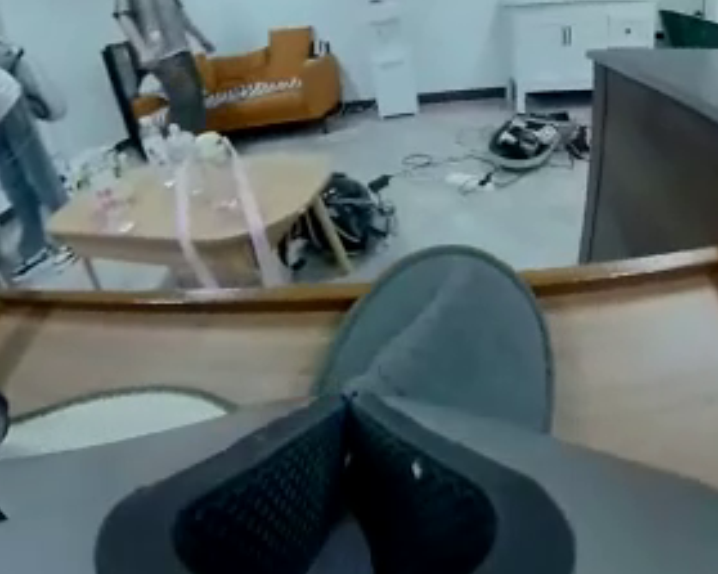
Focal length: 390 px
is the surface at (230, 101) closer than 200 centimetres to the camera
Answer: no
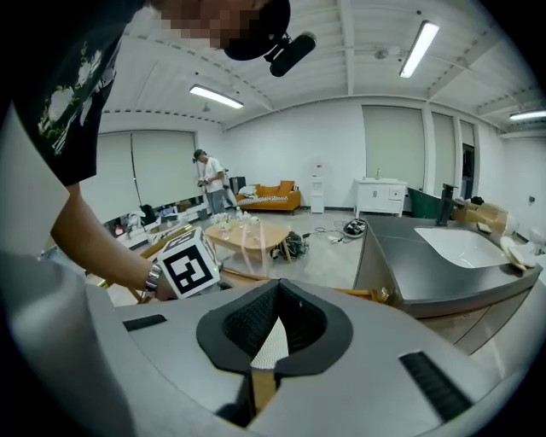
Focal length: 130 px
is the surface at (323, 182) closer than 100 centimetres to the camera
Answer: no
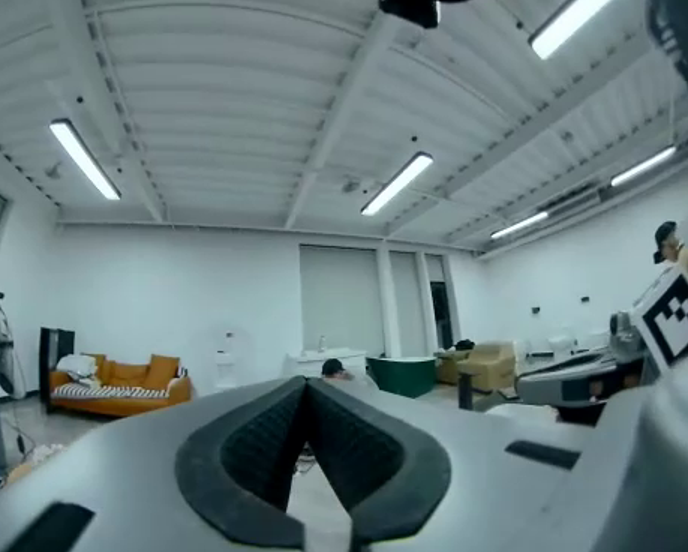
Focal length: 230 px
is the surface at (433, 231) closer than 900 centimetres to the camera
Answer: yes
